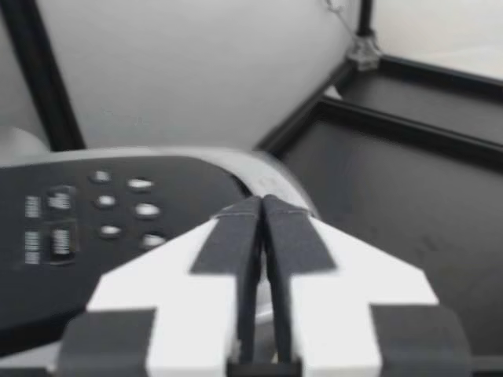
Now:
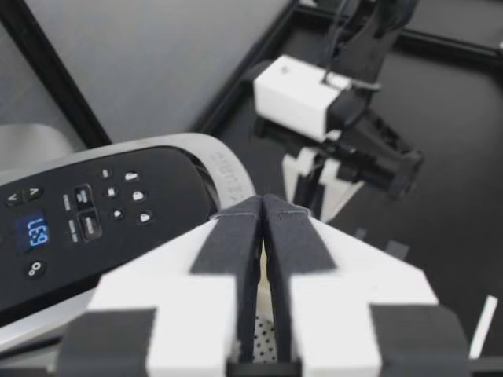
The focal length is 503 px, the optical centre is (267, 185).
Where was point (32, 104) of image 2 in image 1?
[14, 126]
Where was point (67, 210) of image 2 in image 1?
[31, 216]
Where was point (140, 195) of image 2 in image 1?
[150, 210]
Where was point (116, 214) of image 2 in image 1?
[109, 230]
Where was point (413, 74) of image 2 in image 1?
[445, 176]
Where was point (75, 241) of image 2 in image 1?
[34, 263]
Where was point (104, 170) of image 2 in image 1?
[101, 172]
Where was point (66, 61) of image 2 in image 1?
[67, 86]
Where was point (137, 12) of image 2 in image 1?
[159, 56]
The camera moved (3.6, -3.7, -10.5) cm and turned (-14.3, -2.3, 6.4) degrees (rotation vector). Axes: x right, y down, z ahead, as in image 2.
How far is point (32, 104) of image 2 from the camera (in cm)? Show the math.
Same point in image 1: (14, 126)
Lens distortion: small
Without the rotation = (14, 126) rotated by (14.3, 2.3, -6.4) degrees = (13, 24)
Parallax in y = 24 - 104 = -80 px
Pixels from centre = 24 - 185 = -161 px
Depth = (focal length * move down - pixels from centre * move ahead) / parallax = (503 * (-3.7) - (-161) * (-10.5)) / (-80) = (-1861.1 - 1690.5) / (-80) = -3551.6 / (-80) = 44.4 cm
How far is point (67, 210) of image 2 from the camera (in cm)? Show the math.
Same point in image 1: (31, 216)
Lens distortion: small
Without the rotation = (31, 216) rotated by (14.3, 2.3, -6.4) degrees = (51, 115)
Parallax in y = 115 - 210 = -95 px
Pixels from centre = 115 - 185 = -70 px
Depth = (focal length * move down - pixels from centre * move ahead) / parallax = (503 * (-3.7) - (-70) * (-10.5)) / (-95) = (-1861.1 - 735) / (-95) = -2596.1 / (-95) = 27.3 cm
